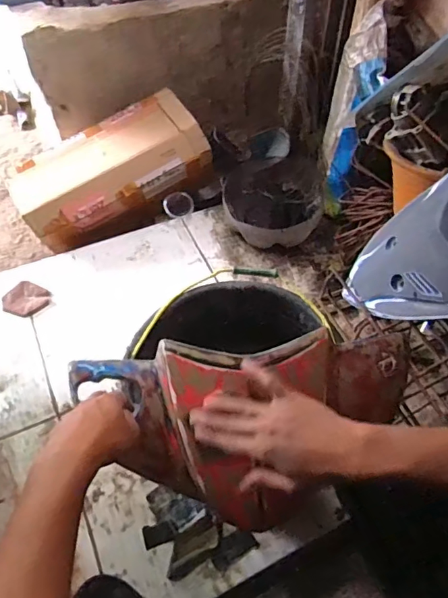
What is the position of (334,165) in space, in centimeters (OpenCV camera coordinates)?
(26.9, -32.5, 112.5)

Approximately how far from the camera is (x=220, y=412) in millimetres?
517

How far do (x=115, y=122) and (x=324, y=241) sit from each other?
0.632m

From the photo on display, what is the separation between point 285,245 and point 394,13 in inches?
21.46

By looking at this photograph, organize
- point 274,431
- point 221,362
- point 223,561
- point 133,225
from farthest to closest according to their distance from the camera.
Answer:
point 133,225, point 223,561, point 221,362, point 274,431

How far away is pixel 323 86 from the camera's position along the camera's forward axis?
1268 millimetres

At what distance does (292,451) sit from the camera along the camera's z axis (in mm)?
451

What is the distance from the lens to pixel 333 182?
3.746 feet

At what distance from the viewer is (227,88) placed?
1.312 meters

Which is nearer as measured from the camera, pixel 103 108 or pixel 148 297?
pixel 148 297

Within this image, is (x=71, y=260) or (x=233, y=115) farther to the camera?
(x=233, y=115)

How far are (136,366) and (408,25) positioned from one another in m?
0.892

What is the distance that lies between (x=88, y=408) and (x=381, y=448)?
0.928 ft

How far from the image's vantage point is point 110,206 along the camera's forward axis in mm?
1184

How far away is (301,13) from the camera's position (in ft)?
3.498

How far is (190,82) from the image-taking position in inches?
52.04

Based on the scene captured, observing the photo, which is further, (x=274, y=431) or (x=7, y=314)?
(x=7, y=314)

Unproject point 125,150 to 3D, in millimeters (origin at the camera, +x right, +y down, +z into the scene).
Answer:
(-242, -369, 1193)

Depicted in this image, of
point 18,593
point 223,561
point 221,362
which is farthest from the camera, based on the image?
point 223,561

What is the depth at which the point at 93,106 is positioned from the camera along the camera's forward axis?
126.8 centimetres

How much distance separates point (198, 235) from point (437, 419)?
0.706 metres

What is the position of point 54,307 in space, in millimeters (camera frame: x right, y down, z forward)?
(-378, 19, 1104)

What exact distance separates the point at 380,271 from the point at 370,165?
0.374 m
